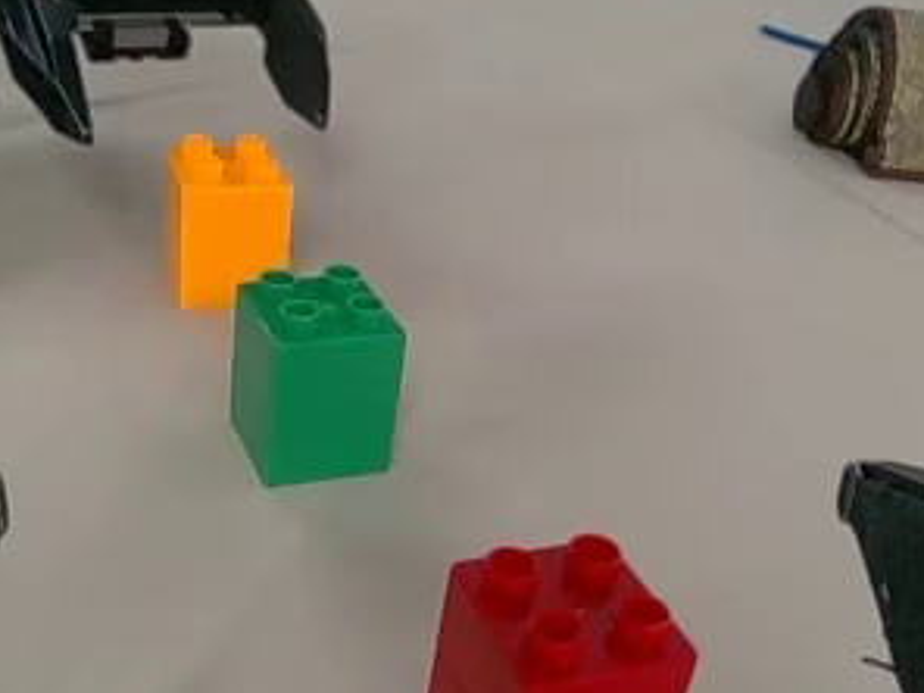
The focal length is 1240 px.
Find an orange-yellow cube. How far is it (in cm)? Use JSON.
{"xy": [232, 220], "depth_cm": 34.8}
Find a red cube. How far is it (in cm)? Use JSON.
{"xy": [557, 685], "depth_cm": 19.0}
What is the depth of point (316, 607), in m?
0.254
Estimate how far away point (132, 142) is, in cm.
46.2
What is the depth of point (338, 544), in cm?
27.3
